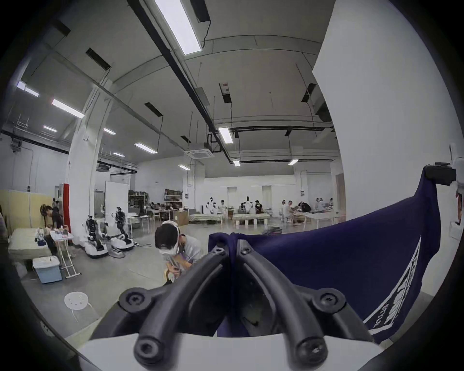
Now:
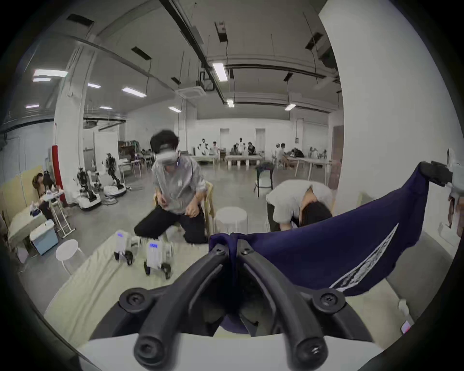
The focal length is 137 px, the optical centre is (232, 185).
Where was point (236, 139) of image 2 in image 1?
[243, 198]
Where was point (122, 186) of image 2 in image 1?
[129, 241]
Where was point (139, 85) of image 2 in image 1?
[150, 142]
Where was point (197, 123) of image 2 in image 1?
[205, 181]
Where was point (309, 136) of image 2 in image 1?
[314, 187]
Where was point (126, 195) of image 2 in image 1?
[133, 250]
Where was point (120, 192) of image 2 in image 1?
[128, 247]
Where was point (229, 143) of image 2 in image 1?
[236, 202]
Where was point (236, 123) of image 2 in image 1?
[243, 181]
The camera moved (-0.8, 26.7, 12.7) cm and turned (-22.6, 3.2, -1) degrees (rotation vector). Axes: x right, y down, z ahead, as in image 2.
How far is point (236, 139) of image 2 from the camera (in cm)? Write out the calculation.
Same point in image 1: (243, 198)
Lens distortion: small
With the camera's turn undone = (243, 198) rotated by (22.6, -3.2, 1) degrees = (236, 143)
Parallax in y = 143 - 139 = 4 px, too small to triangulate
Estimated depth ≈ 875.7 cm
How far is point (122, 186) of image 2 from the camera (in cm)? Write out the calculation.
Same point in image 1: (129, 241)
Lens distortion: too large to triangulate
Estimated depth ≈ 293.7 cm
